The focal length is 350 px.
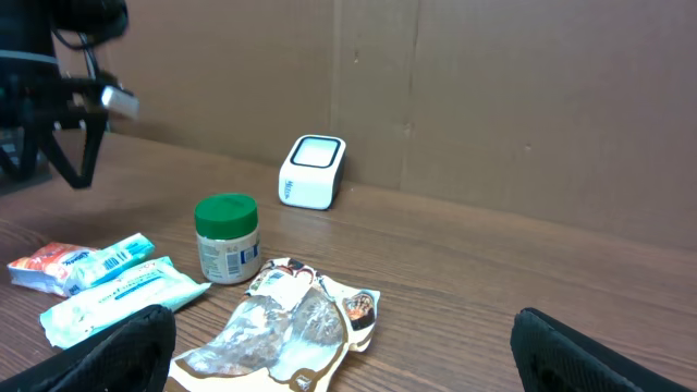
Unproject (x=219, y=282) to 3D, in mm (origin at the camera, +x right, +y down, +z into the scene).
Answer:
(-137, 96, 385)

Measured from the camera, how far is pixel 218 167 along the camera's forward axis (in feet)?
2.37

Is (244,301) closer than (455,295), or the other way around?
(244,301)

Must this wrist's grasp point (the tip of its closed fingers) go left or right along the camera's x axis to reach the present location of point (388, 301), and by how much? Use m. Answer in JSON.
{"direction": "right", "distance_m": 0.046}

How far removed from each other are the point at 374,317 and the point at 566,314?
8.50 inches

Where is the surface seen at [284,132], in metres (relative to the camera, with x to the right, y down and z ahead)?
(-0.122, -0.126, 0.717)

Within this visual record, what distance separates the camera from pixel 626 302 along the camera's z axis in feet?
1.29

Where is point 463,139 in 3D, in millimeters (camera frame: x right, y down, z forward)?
(192, -89, 575)

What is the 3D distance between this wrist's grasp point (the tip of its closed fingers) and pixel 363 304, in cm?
24.4

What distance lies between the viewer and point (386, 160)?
64.6cm

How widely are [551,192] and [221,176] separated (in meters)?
0.57

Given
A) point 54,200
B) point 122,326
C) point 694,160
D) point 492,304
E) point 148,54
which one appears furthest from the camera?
point 148,54

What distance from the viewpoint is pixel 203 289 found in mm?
359

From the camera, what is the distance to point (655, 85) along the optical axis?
448mm

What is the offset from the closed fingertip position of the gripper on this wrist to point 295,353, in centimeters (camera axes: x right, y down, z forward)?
(-4.1, 9.6, 19.5)

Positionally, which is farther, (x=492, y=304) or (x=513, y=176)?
(x=513, y=176)

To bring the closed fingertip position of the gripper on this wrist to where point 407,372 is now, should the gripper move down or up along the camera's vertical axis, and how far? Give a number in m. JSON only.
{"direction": "down", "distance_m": 0.117}

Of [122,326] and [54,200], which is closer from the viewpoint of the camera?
[122,326]

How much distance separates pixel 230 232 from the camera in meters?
0.36

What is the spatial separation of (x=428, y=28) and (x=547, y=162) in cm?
27.2

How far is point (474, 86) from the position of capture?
1.768 feet

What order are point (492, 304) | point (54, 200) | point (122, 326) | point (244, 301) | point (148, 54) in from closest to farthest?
point (122, 326) → point (244, 301) → point (492, 304) → point (54, 200) → point (148, 54)

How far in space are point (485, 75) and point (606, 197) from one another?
0.25m

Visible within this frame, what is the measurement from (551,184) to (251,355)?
49.6cm

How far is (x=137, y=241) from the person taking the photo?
38.0 cm

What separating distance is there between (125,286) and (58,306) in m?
0.06

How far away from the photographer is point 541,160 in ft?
1.76
